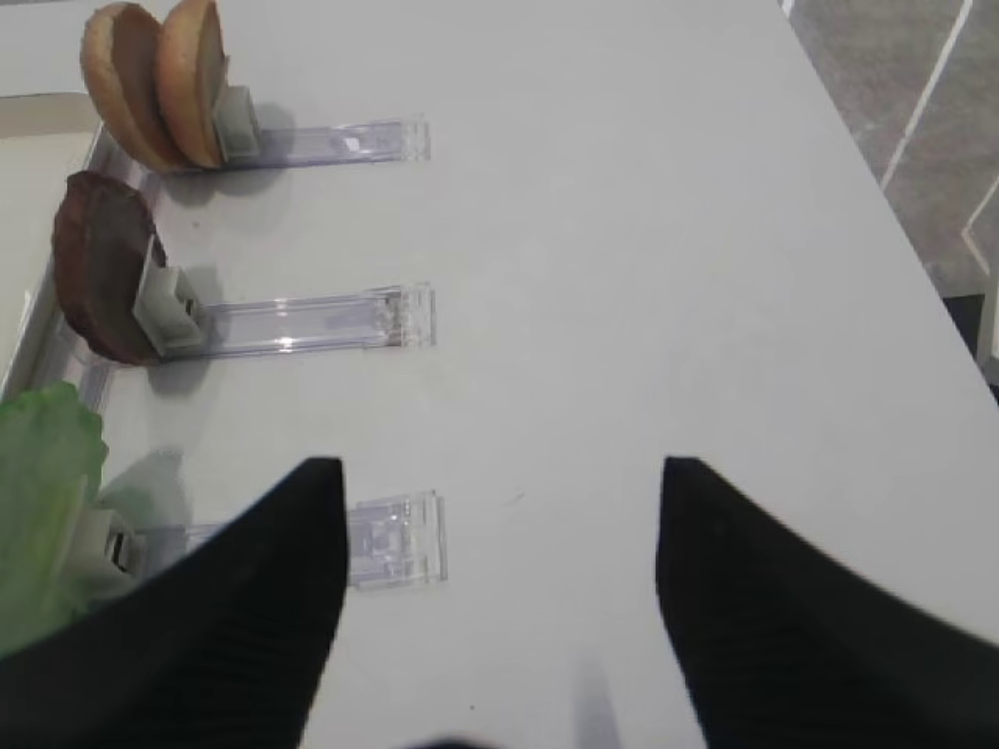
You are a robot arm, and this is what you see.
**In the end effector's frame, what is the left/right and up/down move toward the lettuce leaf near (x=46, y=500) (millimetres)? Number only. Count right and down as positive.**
-166, 86

